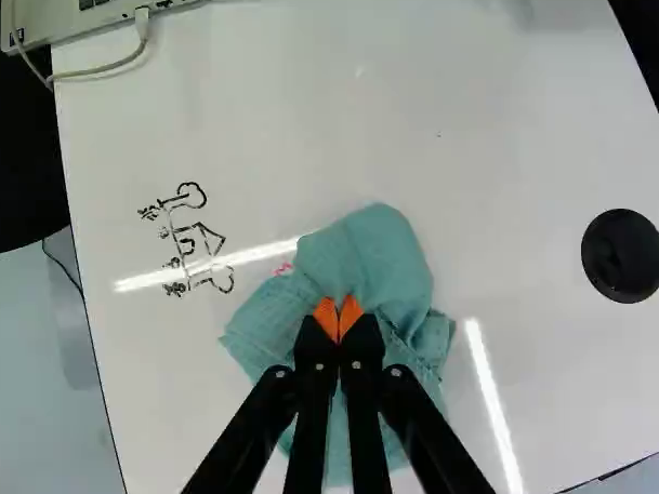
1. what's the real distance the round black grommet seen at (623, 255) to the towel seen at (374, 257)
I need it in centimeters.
Roughly 24.5 centimetres
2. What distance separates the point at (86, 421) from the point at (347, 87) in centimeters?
Roughly 145.7 centimetres
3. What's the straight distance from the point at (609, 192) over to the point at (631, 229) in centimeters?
Roughly 4.1 centimetres
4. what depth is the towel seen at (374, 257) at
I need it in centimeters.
Roughly 20.4 centimetres
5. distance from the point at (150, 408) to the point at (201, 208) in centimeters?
Roughly 18.4 centimetres
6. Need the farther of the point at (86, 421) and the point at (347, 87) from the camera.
The point at (86, 421)
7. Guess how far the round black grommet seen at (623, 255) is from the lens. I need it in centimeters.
Roughly 22.8 centimetres
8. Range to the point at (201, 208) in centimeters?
Roughly 24.9 centimetres
